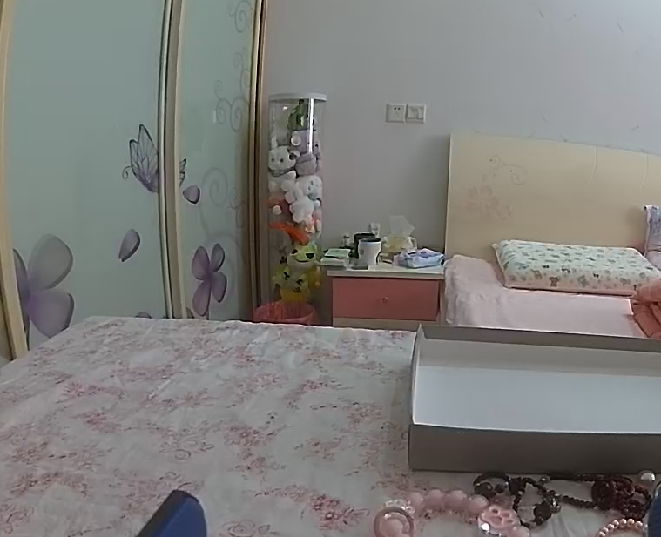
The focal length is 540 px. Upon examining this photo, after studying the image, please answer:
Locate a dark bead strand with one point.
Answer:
(570, 493)

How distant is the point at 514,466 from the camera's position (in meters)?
0.32

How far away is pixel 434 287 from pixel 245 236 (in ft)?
2.94

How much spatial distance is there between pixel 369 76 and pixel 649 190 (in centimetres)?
138.9

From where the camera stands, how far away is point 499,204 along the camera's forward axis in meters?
2.29

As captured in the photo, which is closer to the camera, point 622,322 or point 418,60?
point 622,322

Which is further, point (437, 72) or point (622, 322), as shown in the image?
point (437, 72)

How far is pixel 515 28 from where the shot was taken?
2.19m

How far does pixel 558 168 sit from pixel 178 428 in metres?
2.22

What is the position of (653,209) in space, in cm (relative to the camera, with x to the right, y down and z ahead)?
(142.5, -31.2, 208.6)

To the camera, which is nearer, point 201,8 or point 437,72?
point 201,8

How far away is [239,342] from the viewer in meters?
0.58

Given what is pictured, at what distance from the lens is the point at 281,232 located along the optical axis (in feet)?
7.67

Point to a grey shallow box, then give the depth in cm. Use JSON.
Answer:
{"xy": [598, 446], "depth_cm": 30.5}

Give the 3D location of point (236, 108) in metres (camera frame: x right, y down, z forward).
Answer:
(-0.419, -0.692, 2.222)

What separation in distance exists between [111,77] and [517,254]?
5.254 ft

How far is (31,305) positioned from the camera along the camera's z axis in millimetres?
1052

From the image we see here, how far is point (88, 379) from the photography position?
480mm

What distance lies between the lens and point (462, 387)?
0.45m
